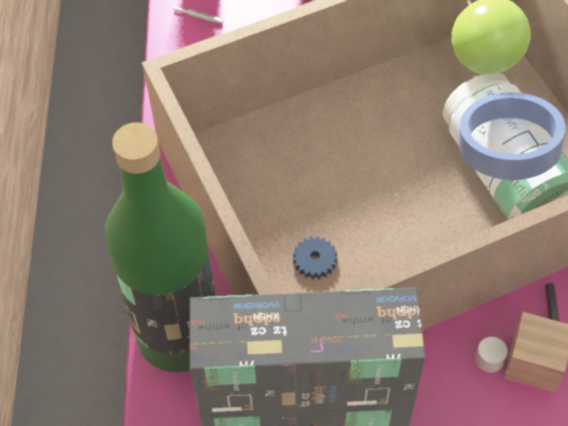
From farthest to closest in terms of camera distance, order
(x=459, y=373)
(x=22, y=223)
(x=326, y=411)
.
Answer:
(x=22, y=223)
(x=459, y=373)
(x=326, y=411)

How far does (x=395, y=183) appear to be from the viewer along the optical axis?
106.7 cm

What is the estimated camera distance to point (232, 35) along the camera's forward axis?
3.332 ft

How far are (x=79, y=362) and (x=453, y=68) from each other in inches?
41.89

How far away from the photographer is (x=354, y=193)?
3.482 ft

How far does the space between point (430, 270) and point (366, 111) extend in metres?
0.273

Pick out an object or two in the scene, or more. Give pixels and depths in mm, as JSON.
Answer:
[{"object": "box", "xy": [307, 358], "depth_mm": 763}, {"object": "block", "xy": [538, 352], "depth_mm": 926}]

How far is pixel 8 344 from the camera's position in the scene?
1892 mm

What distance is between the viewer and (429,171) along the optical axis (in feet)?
3.522

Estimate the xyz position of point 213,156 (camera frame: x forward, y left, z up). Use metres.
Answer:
(1.086, 0.070, 0.056)

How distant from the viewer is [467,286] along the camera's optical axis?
0.950 meters

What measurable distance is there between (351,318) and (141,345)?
246 mm

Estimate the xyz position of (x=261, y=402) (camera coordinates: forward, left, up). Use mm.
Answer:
(819, 17, -142)

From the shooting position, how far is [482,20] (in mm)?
996

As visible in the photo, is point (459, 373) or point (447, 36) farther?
point (447, 36)

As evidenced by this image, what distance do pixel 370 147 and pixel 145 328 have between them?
317 millimetres

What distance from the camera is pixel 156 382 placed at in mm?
965
